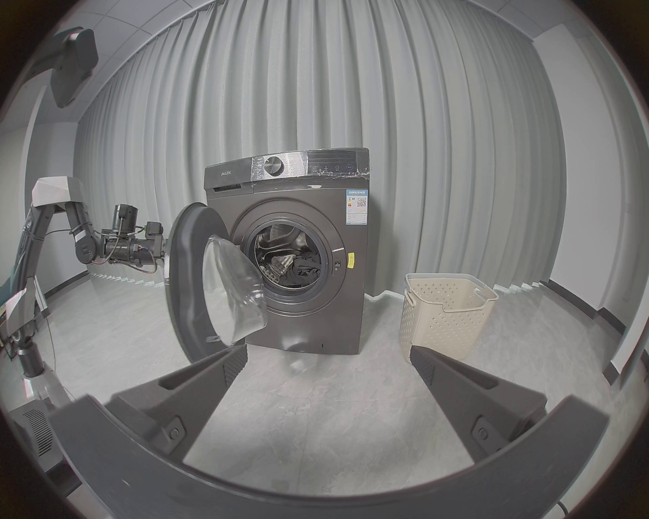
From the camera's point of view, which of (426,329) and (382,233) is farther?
(382,233)

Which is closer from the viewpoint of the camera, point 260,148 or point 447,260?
point 260,148

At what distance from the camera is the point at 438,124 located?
798 millimetres

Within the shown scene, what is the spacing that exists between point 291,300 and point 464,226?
3.977 ft

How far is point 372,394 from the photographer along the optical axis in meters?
0.556

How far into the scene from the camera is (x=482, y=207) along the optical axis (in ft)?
3.106

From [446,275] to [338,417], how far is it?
0.774 meters

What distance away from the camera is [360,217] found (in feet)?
1.755

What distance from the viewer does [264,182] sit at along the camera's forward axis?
0.521 m

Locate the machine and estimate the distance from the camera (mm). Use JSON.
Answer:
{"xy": [305, 257], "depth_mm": 792}

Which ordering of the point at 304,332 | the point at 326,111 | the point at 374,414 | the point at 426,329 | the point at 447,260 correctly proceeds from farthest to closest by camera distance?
the point at 447,260 → the point at 326,111 → the point at 304,332 → the point at 426,329 → the point at 374,414

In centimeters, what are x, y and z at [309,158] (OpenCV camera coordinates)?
(-4.7, -30.7, 48.8)

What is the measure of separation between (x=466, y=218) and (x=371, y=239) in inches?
27.56

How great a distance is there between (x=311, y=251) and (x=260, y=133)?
839 mm

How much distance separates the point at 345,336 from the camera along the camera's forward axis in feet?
2.306

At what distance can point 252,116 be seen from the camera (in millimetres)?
853

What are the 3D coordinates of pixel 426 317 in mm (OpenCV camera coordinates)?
(370, 212, 571)

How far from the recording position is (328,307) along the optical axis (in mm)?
660
